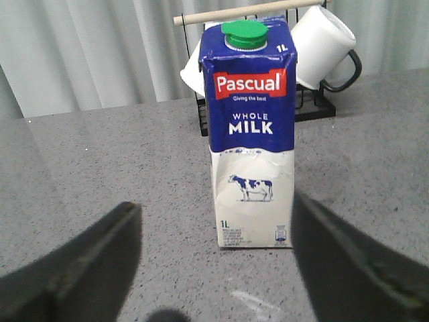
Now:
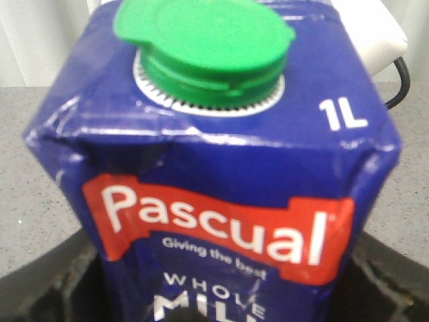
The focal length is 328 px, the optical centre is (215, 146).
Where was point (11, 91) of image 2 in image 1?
[99, 112]
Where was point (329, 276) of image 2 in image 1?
[283, 92]
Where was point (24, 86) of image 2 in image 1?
[106, 108]
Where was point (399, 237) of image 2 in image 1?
[372, 157]
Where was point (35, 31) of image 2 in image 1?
[114, 68]
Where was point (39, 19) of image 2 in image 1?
[117, 59]
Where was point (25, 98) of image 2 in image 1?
[110, 115]
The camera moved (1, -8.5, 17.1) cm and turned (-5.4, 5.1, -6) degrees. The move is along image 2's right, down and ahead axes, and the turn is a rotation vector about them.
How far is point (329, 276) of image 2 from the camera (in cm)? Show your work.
Same point in image 1: (283, 92)
Lens distortion: small
Corrected for the turn = (283, 92) rotated by (5.4, -5.1, 6) degrees = (261, 67)
Shift in y = 67 − 276 = -209 px
Pixels from centre = 67 − 146 = -79 px
Depth = (focal length × move down − pixels from centre × move ahead) ÷ shift = (328 × (-8.5) − (-79) × 17.1) ÷ (-209) = (-2788 − (-1350.9)) ÷ (-209) = -1437.1 ÷ (-209) = 6.9 cm
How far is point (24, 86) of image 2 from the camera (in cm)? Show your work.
Same point in image 1: (106, 108)
Lens distortion: small
Corrected for the turn = (106, 108) rotated by (5.4, -5.1, 6) degrees = (77, 61)
Shift in x = 77 − 24 = 53 px
Pixels from centre = 77 − 215 = -138 px
Depth = (focal length × move right − pixels from centre × move ahead) ÷ shift = (328 × 1 − (-138) × 17.1) ÷ 53 = (328 − (-2359.8)) ÷ 53 = 2687.8 ÷ 53 = 50.7 cm
